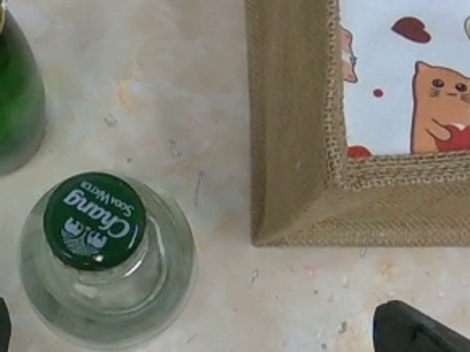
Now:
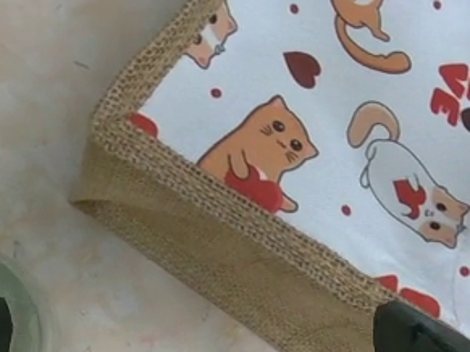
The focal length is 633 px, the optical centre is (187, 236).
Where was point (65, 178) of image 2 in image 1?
[245, 121]
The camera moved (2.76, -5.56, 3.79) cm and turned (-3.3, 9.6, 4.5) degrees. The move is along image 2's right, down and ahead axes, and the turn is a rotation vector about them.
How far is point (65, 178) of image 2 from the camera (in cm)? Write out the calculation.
Same point in image 1: (245, 121)
Lens distortion: small
Corrected for the turn = (245, 121) rotated by (3.3, -9.6, -4.5) degrees = (128, 83)
Parallax in y = 83 - 178 = -95 px
Pixels from centre = 83 - 236 = -153 px
Depth = (focal length * move down - pixels from centre * move ahead) / parallax = (633 * (-5.56) - (-153) * 3.79) / (-95) = (-3519.48 - (-579.87)) / (-95) = -2939.61 / (-95) = 30.9 cm
